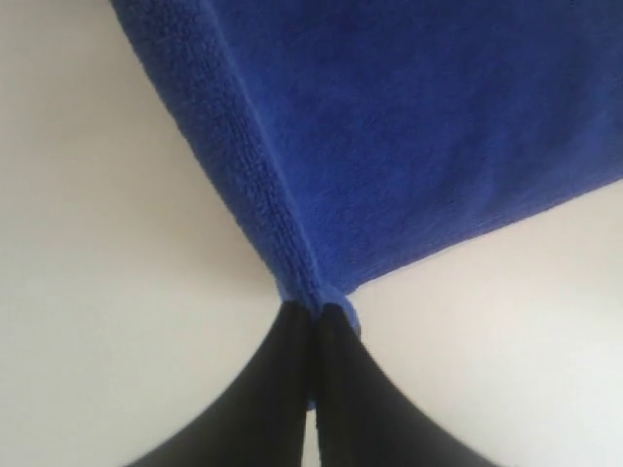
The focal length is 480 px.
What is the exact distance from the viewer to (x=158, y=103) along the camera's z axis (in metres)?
0.204

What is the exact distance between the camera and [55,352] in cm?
19.5

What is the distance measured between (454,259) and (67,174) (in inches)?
6.93

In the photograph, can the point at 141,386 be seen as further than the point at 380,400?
Yes

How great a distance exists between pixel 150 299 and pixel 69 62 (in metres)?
0.102

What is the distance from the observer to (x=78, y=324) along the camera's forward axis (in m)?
0.197

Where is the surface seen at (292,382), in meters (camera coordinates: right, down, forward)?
(-0.003, 0.029, 0.082)

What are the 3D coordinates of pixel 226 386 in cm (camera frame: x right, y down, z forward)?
(-3.6, 7.5, 21.0)

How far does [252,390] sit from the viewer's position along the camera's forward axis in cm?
7.8

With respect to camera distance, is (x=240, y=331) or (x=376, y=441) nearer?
(x=376, y=441)

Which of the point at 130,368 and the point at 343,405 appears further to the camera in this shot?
the point at 130,368

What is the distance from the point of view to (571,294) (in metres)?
0.246

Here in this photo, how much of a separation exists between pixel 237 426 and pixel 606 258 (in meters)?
0.245

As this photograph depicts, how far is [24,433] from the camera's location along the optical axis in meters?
0.192

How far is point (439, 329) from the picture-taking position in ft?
0.758

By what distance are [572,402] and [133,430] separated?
212 millimetres

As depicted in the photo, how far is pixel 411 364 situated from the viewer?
228 millimetres
